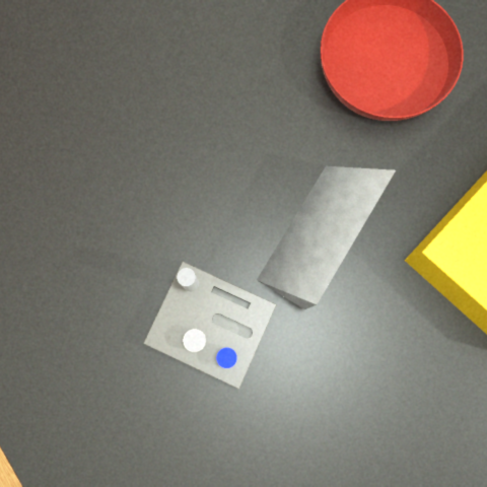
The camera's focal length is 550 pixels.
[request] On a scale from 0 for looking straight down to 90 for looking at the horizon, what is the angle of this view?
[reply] 10 degrees
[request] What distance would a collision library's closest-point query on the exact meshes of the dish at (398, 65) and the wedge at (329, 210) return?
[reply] 4.8 centimeters
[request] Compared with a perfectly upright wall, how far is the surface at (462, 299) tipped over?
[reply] 0 degrees
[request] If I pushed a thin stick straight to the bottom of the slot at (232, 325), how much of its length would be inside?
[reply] 0.7 centimeters
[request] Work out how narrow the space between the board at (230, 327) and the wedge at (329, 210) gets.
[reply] 0.9 centimeters
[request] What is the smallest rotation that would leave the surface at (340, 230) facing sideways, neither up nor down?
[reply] 36 degrees
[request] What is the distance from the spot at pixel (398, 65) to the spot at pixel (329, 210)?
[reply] 15.0 centimeters
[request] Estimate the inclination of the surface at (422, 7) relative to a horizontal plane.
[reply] 73 degrees
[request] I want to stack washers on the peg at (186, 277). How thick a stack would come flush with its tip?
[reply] 4.4 centimeters
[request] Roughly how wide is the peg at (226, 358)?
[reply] 1.5 centimeters
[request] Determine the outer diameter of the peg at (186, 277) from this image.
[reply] 1.3 centimeters
